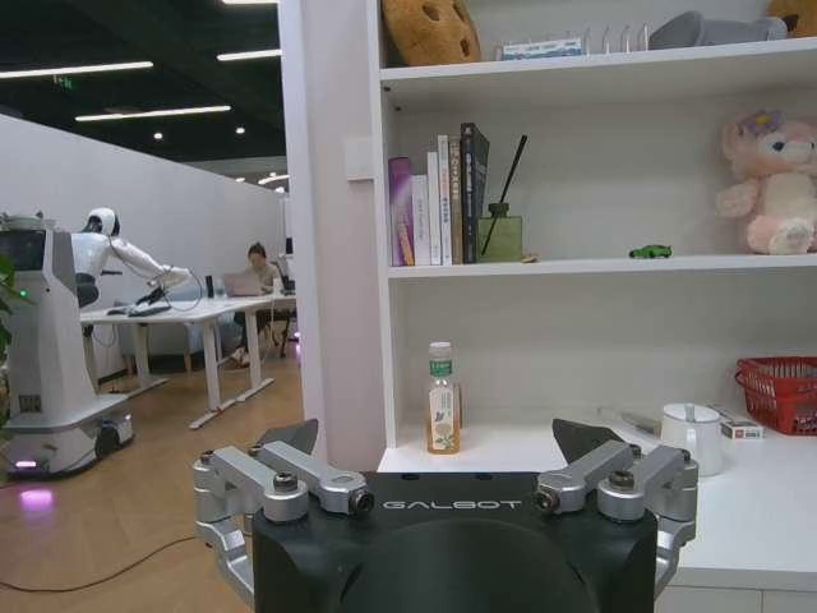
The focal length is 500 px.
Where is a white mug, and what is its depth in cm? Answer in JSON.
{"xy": [691, 427], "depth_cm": 78.7}
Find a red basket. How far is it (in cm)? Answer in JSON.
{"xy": [779, 383], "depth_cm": 92.8}
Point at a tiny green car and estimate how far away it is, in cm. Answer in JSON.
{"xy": [647, 252], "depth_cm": 91.5}
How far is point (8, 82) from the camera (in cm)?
586.1
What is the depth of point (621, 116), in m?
1.041
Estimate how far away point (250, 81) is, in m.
5.555
